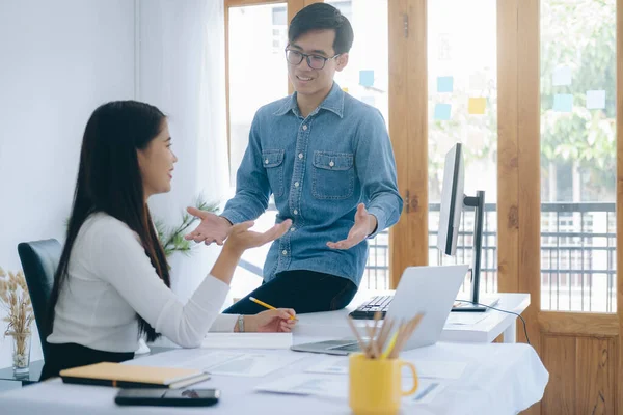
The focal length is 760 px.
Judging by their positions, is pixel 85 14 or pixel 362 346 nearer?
pixel 362 346

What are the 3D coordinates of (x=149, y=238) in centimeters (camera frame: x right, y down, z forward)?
(-35, 7, 164)

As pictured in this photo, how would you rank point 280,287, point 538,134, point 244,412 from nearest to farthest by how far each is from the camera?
point 244,412, point 280,287, point 538,134

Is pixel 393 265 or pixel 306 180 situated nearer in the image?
pixel 306 180

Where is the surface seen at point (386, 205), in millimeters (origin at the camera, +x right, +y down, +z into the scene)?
(199, -4, 2014)

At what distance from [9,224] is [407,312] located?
2401mm

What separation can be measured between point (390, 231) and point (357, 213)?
2002mm

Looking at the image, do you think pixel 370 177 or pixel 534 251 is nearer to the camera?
pixel 370 177

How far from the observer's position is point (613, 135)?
11.3 feet

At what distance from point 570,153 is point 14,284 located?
246 cm

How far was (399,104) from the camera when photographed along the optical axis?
12.2 ft

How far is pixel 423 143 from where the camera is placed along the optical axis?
12.1 feet

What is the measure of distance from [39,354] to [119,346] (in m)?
2.14

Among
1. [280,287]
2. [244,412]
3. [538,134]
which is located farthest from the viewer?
[538,134]

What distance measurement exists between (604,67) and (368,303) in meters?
2.07

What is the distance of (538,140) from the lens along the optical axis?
3521 millimetres

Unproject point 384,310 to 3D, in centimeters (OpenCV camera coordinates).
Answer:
(18, 25, 185)

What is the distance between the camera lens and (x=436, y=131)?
369 centimetres

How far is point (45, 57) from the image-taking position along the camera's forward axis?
11.5ft

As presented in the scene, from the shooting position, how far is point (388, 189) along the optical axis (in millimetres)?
2070

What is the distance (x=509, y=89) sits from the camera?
3557 mm

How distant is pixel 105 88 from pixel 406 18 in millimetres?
1558

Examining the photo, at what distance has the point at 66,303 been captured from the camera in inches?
60.9
